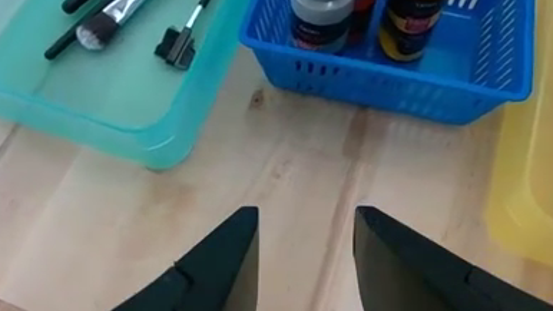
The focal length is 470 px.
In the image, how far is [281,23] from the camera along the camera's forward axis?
0.988ft

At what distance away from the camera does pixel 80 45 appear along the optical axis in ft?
1.04

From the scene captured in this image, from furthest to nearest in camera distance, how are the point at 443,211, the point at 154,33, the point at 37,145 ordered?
1. the point at 154,33
2. the point at 37,145
3. the point at 443,211

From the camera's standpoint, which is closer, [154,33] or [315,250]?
[315,250]

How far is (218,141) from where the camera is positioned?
0.937ft

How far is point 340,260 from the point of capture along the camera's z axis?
256mm

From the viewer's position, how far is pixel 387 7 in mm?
273

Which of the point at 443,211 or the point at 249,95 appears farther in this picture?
the point at 249,95

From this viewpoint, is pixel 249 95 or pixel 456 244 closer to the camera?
pixel 456 244

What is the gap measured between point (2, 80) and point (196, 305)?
30.8 cm

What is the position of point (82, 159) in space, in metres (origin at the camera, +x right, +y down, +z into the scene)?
(-0.119, 0.003, 0.282)

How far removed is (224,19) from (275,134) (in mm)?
75

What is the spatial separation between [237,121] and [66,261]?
0.418 ft

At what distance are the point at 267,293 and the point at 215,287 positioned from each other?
0.19m

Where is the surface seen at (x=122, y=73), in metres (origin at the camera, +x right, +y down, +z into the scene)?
(-0.103, -0.055, 0.307)

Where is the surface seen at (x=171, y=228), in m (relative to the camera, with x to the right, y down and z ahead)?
(-0.060, 0.041, 0.264)

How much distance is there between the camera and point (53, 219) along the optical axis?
0.876 feet

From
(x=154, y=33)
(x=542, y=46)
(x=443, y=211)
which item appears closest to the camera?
(x=542, y=46)

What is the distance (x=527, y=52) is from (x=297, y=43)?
0.12 m

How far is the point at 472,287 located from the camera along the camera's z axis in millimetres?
68

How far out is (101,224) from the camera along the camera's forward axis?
0.27m

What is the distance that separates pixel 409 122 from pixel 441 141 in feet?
0.07

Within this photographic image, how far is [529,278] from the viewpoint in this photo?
0.822ft
